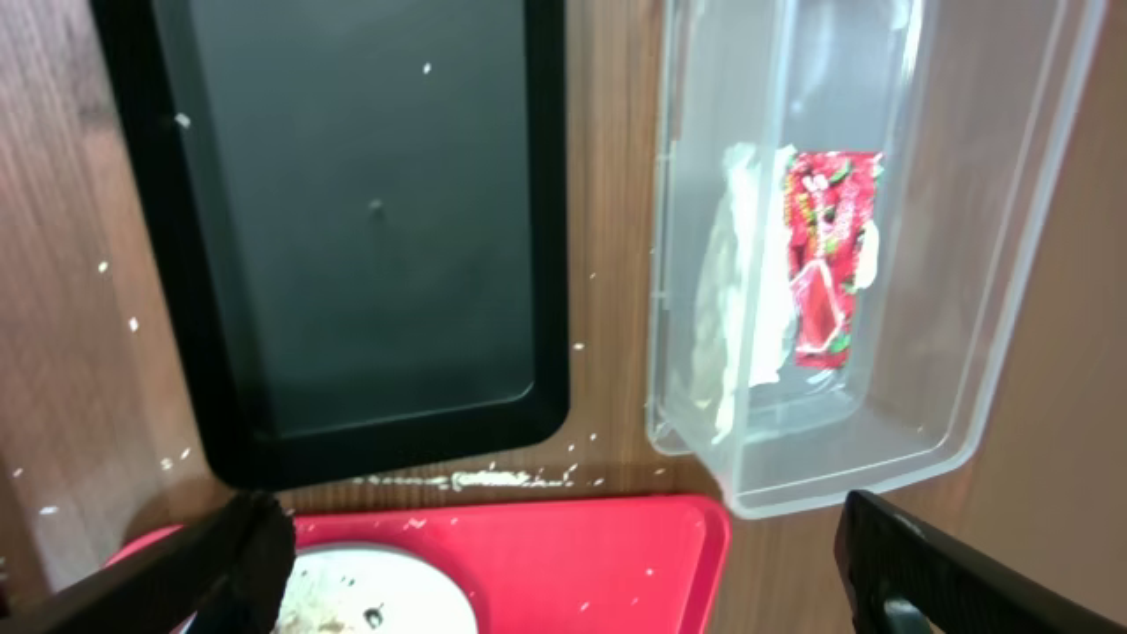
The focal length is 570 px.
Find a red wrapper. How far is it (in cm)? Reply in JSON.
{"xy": [832, 176], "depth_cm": 33.4}
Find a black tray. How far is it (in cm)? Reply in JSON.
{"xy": [346, 134], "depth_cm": 28.2}
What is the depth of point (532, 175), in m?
0.318
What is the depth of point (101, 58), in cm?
24.5
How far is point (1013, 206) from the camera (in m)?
0.322
